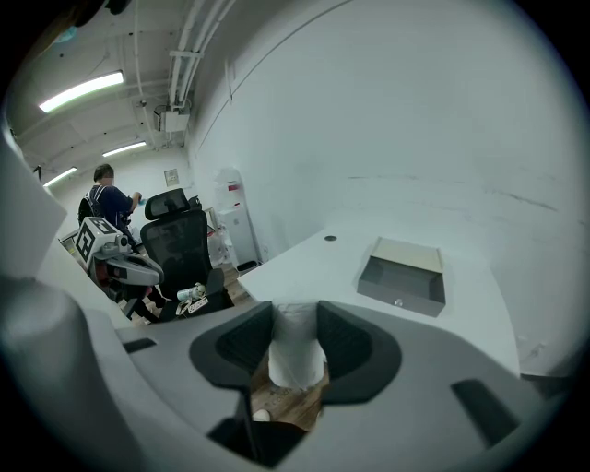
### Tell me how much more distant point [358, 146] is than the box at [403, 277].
Relative to the camera, point [358, 146] is deeper than the box at [403, 277] by 17.1 cm.

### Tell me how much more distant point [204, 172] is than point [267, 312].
Relative to the camera, point [204, 172] is deeper than point [267, 312] by 217.4 cm.

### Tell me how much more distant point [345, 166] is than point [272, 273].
Relative to the camera, point [345, 166] is deeper than point [272, 273] by 11.4 cm.

